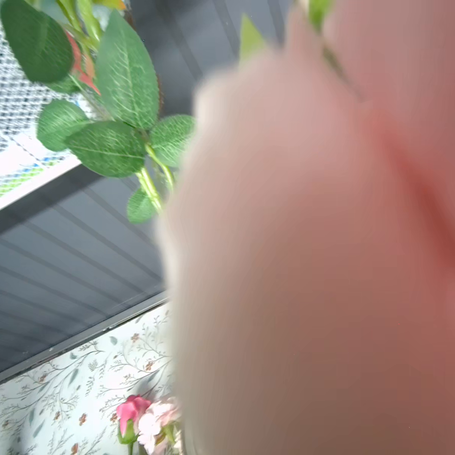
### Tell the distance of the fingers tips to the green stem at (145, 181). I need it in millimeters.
132 millimeters.

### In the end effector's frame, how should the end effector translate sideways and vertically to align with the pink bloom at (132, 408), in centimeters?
21 centimeters to the left, 34 centimeters down.

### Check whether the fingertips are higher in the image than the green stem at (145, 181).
No.

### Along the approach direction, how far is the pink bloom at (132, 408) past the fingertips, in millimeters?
177 millimeters.

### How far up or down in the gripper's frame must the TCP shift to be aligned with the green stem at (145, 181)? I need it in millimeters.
36 millimeters up.

